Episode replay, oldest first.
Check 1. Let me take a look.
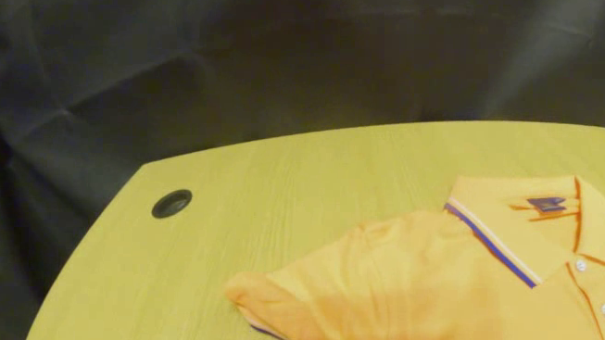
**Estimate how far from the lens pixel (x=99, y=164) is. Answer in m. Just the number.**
0.477

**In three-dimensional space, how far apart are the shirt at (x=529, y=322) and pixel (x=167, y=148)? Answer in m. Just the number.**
0.523

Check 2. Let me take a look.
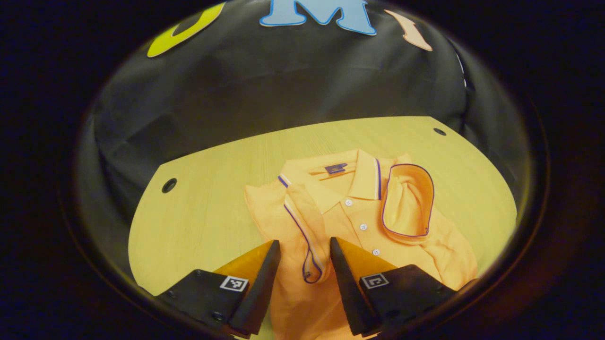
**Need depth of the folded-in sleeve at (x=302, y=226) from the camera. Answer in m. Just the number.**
0.177

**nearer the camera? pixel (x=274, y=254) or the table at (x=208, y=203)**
pixel (x=274, y=254)

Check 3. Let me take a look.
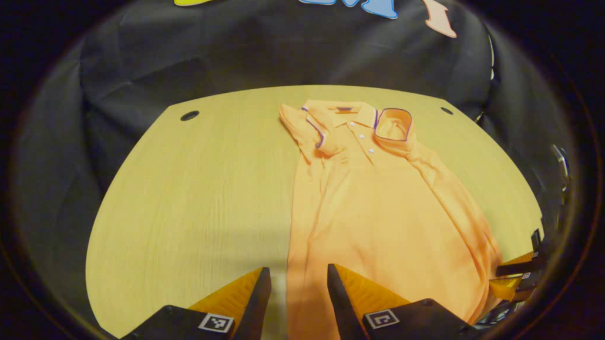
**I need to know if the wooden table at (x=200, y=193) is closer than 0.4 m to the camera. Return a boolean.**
True

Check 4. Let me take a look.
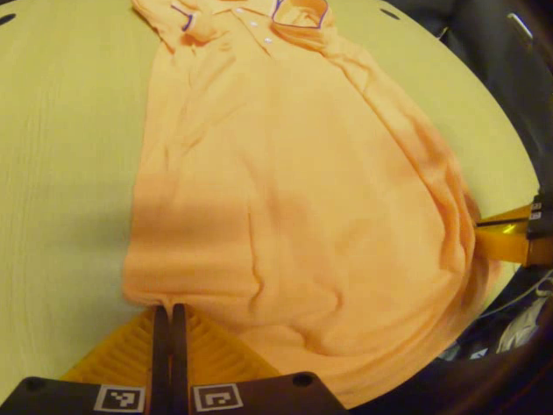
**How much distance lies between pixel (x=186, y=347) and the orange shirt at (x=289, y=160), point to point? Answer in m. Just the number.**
0.152

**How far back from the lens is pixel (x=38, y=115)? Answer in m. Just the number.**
0.159

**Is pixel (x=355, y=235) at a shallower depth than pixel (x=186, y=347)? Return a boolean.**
False

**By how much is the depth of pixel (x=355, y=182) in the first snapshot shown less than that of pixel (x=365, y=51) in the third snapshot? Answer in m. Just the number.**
0.213

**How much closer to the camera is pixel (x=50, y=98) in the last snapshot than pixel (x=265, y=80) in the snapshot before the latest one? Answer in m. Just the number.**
0.382

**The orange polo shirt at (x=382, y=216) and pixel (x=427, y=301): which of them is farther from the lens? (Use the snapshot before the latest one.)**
orange polo shirt at (x=382, y=216)

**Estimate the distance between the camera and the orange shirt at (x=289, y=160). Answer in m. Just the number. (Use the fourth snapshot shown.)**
0.203

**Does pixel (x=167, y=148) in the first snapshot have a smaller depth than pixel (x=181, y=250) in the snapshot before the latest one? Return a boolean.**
False

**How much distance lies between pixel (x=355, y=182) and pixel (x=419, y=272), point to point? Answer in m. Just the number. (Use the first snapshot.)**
0.146

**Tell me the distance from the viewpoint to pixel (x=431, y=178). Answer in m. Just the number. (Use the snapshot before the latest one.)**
0.253

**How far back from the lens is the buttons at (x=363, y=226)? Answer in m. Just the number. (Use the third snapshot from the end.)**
0.167

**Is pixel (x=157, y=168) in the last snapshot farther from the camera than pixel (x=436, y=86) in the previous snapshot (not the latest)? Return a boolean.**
False

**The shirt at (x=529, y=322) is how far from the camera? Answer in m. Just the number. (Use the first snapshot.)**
0.119

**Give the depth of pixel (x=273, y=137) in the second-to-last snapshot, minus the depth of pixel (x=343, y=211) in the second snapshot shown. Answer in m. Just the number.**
0.143

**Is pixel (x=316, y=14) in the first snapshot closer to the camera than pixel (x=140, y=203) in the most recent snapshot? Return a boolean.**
False

